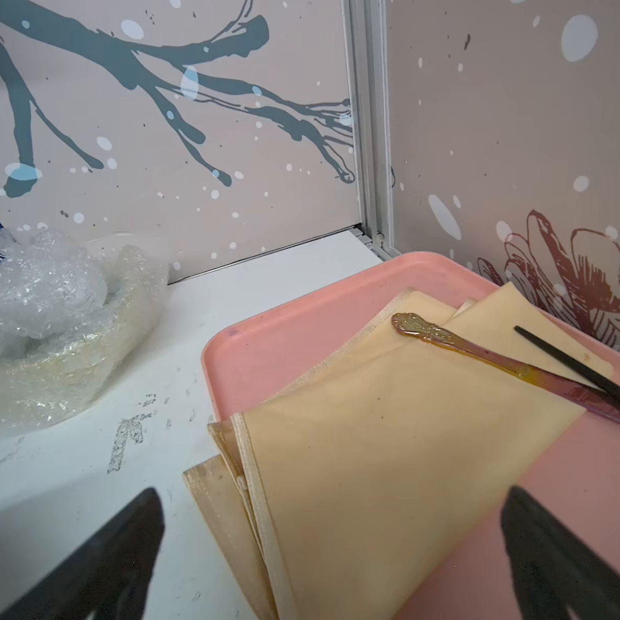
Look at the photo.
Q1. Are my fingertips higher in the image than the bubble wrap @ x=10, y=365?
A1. No.

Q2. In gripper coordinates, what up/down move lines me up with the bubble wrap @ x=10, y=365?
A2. It's 5.4 centimeters down.

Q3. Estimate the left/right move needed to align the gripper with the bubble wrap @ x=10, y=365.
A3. From here, 22.6 centimeters left.

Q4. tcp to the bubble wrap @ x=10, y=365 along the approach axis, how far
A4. Looks like 13.6 centimeters.

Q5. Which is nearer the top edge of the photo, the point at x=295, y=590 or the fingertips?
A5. The fingertips are nearer the top of the photo than the point at x=295, y=590.

